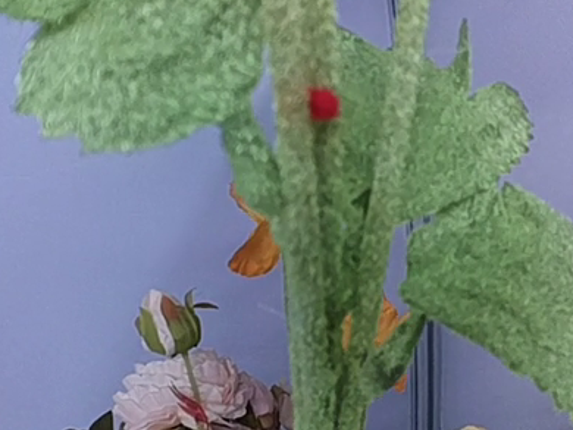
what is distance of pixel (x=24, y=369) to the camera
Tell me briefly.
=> 20.8 inches.
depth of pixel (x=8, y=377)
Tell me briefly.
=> About 20.7 inches from the camera.
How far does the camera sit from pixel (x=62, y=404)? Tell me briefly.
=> Roughly 21.2 inches.
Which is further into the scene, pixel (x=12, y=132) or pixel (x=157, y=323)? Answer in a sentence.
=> My answer is pixel (x=12, y=132).
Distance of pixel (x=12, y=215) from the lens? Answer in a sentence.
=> It's roughly 20.4 inches from the lens.
